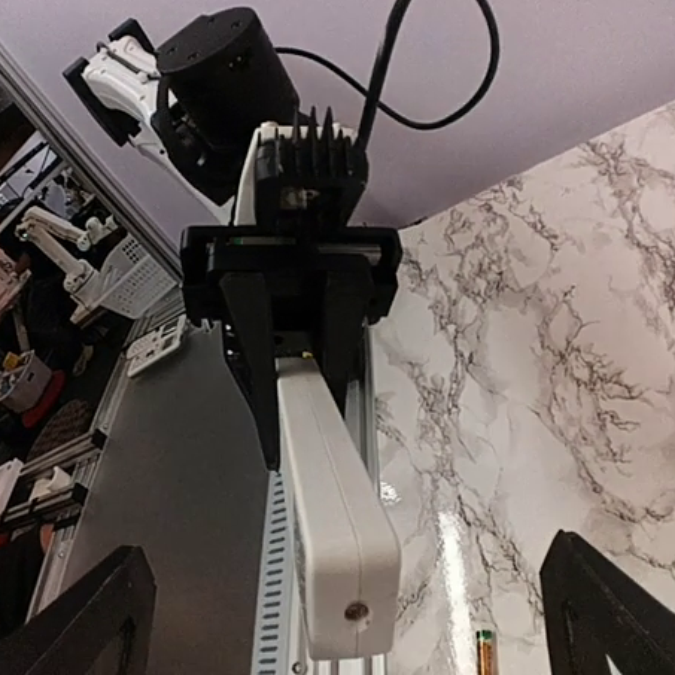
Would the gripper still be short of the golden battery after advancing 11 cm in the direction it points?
no
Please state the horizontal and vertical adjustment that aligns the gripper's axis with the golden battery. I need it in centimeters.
right 9.5 cm / down 23.3 cm
